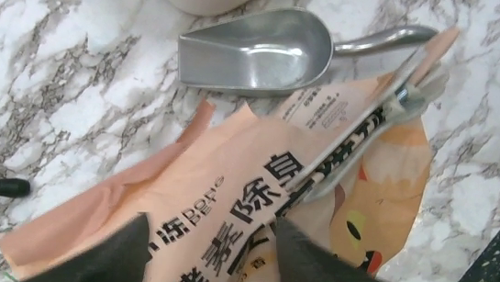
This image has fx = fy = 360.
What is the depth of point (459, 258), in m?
0.305
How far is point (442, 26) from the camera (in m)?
0.355
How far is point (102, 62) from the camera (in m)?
0.367
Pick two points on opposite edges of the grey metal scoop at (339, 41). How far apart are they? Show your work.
Physical size ≈ 21.9 cm
Edge pixels: (179, 69), (428, 27)
Size in the image = √((428 - 179)² + (69 - 27)²) = 253 px
